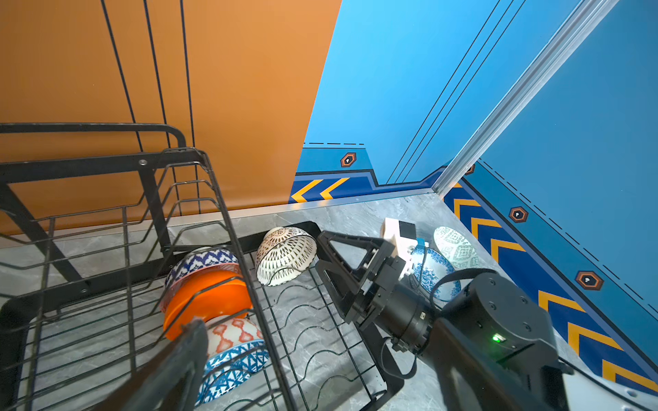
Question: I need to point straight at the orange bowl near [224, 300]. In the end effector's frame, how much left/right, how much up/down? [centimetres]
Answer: 12.1 cm left / 15.1 cm down

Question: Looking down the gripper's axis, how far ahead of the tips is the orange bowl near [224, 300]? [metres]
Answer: 0.152 m

